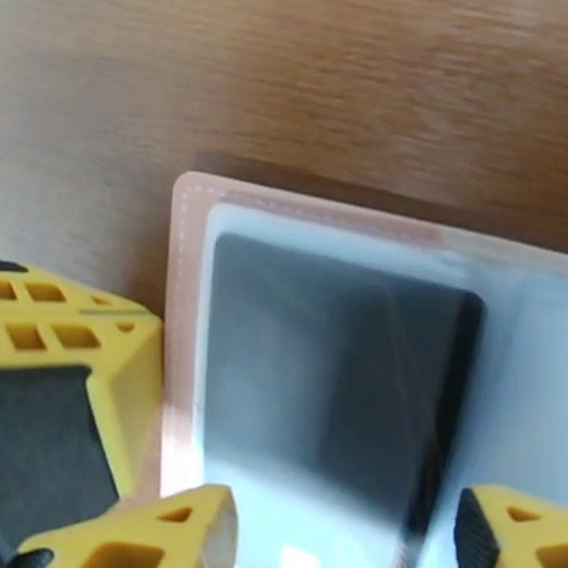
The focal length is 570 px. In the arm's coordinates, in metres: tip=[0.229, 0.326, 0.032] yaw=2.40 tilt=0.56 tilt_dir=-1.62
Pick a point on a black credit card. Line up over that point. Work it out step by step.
Black credit card: pixel (336, 374)
Where the gripper would land: (415, 447)
Gap right in the image: about -0.018 m
Gap up in the image: about 0.015 m
Image right, in the arm's axes = (cos(yaw), sin(yaw)) = (cos(2.40), sin(2.40)) = (-0.737, 0.675)
Image up, in the arm's axes = (-sin(yaw), cos(yaw)) = (-0.675, -0.737)
Move = gap right * image right + gap up * image up = -0.018 * (-0.737, 0.675) + 0.015 * (-0.675, -0.737) = (0.003, -0.023) m
Target = tip + move = (0.229, 0.326) + (0.003, -0.023) = (0.232, 0.303) m
Distance to move = sqrt(0.003^2 + (-0.023)^2) = 0.023 m
Lined up to begin with (within 0.02 m)? 0.023 >= 0.02, so no
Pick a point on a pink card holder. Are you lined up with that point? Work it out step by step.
Pink card holder: pixel (537, 268)
Where the gripper would land: (415, 447)
Gap right in the image: about 0.022 m
Gap up in the image: about 0.038 m
Image right, in the arm's axes = (cos(yaw), sin(yaw)) = (cos(2.40), sin(2.40)) = (-0.737, 0.675)
Image up, in the arm's axes = (-sin(yaw), cos(yaw)) = (-0.675, -0.737)
Move = gap right * image right + gap up * image up = 0.022 * (-0.737, 0.675) + 0.038 * (-0.675, -0.737) = (-0.042, -0.013) m
Target = tip + move = (0.229, 0.326) + (-0.042, -0.013) = (0.187, 0.313) m
Distance to move = sqrt((-0.042)^2 + (-0.013)^2) = 0.044 m
Lined up (within 0.02 m)? 0.044 >= 0.02, so no
